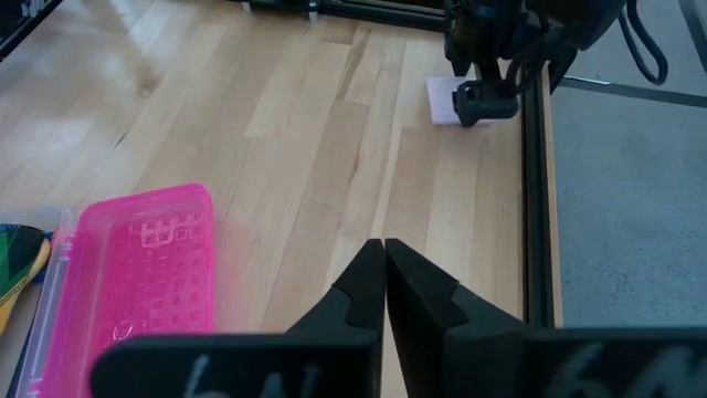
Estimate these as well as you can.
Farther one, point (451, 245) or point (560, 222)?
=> point (560, 222)
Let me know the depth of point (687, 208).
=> ~138 cm
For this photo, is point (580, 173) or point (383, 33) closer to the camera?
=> point (383, 33)
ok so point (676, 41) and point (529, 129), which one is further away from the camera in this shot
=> point (676, 41)
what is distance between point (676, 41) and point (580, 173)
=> ~109 cm
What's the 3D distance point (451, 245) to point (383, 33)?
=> ~34 cm
